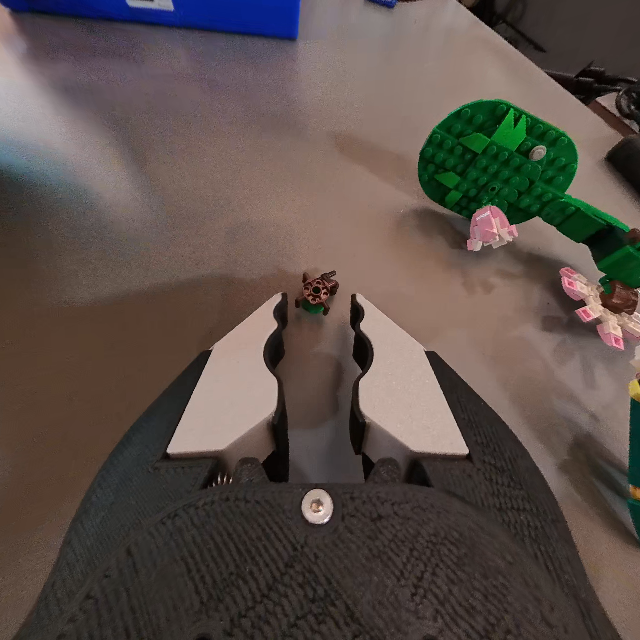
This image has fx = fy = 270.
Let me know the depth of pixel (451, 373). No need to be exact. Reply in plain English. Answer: Roughly 8 centimetres.
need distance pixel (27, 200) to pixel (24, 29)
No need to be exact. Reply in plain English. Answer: Close to 20 centimetres.
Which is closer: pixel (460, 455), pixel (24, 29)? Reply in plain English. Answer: That would be pixel (460, 455).
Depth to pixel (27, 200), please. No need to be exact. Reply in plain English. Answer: It's 18 centimetres away.
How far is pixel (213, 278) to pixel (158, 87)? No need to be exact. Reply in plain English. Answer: Around 19 centimetres.
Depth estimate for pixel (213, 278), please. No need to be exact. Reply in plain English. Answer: Roughly 17 centimetres.
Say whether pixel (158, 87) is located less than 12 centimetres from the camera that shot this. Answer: No.
